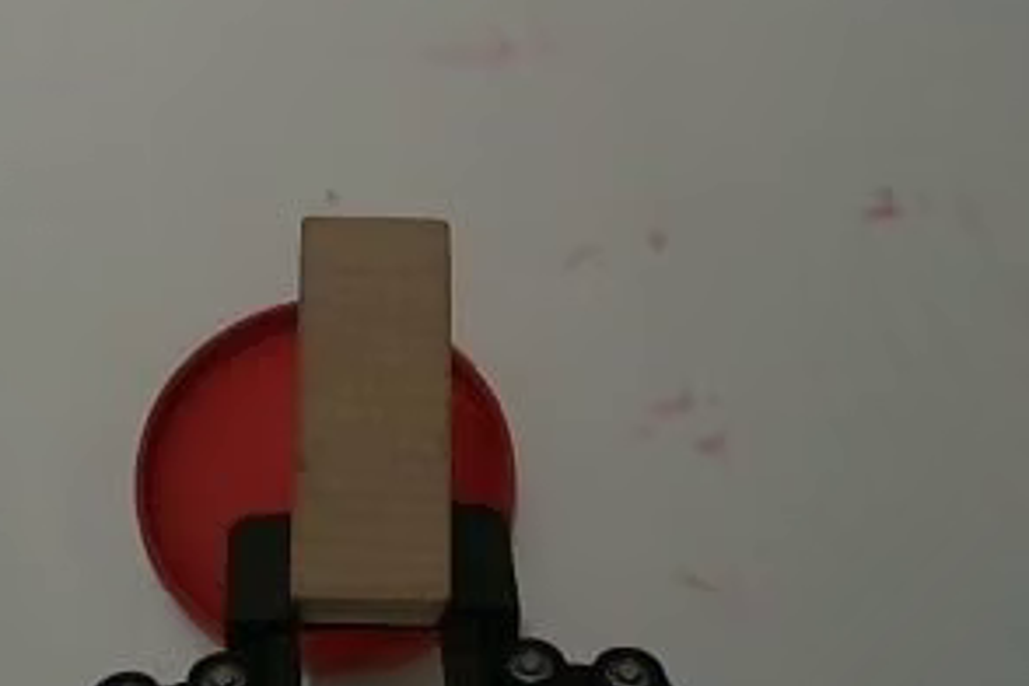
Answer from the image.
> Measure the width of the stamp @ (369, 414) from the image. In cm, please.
2 centimeters
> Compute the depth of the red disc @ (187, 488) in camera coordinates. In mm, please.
231 millimeters
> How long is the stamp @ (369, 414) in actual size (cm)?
5 centimeters
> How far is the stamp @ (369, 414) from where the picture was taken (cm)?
16 centimeters
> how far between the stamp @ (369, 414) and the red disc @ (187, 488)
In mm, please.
78 millimeters
